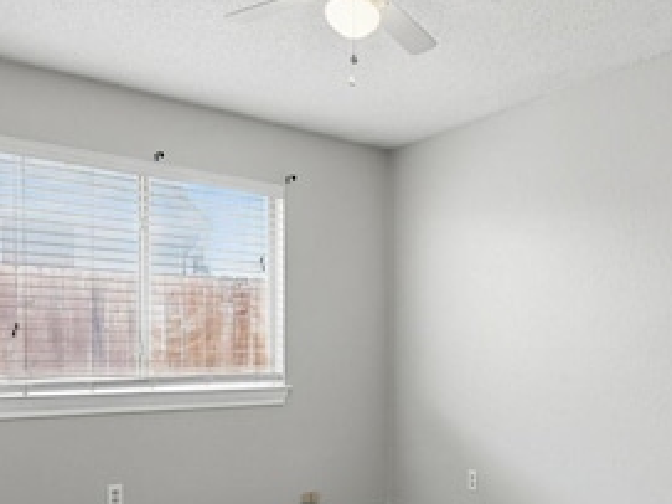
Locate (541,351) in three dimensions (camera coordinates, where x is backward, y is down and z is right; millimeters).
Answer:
(-4044, 540, 1129)

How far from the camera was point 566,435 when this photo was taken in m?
3.82

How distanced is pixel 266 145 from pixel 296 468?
1995mm

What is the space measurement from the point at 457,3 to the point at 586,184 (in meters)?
1.21

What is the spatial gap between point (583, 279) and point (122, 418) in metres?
2.56

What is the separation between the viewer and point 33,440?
4024 millimetres

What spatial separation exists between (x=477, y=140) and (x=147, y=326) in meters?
2.19

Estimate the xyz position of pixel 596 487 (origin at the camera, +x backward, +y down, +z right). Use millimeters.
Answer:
(-3605, 1187, 1314)

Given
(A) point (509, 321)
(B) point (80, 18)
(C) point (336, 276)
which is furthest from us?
(C) point (336, 276)

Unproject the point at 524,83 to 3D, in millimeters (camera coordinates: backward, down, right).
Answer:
(-4051, -871, 1000)

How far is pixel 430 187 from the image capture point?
198 inches

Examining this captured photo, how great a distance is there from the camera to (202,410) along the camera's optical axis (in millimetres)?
4509

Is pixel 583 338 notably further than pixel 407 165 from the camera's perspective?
No

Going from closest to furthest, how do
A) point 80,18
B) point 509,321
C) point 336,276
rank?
point 80,18
point 509,321
point 336,276

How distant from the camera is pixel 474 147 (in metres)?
4.70

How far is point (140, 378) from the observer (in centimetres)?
439

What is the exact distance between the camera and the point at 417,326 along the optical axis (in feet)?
16.5

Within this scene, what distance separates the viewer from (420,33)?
2963 millimetres

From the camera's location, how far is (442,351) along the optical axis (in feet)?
15.7

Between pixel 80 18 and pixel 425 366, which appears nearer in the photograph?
pixel 80 18

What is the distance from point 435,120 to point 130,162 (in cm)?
173

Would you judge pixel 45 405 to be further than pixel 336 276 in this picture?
No

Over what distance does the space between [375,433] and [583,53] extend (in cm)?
279
